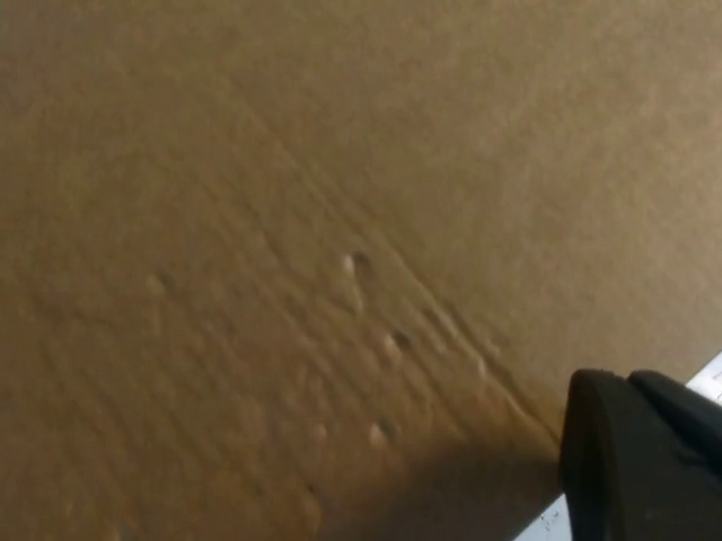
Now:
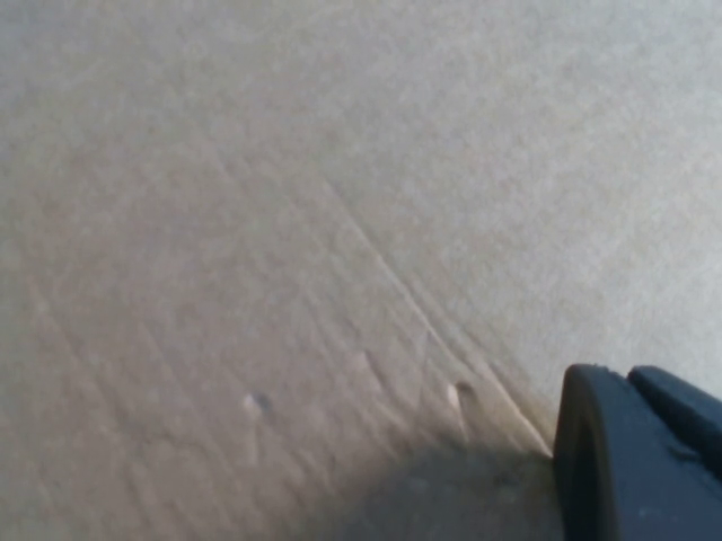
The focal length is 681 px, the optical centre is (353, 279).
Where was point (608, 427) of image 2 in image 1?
on the gripper
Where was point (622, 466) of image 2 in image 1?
on the gripper
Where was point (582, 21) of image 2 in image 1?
out of view
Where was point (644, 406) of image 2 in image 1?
on the gripper
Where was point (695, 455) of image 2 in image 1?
on the gripper
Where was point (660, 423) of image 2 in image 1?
on the gripper
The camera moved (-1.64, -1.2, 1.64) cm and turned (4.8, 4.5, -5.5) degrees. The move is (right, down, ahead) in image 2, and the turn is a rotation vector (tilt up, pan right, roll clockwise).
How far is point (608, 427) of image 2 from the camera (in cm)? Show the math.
In image 1: it moves with the camera, so can't triangulate
Depth by eye ≈ 9.2 cm
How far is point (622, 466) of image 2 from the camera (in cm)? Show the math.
In image 1: it moves with the camera, so can't triangulate
Depth by eye ≈ 8.2 cm
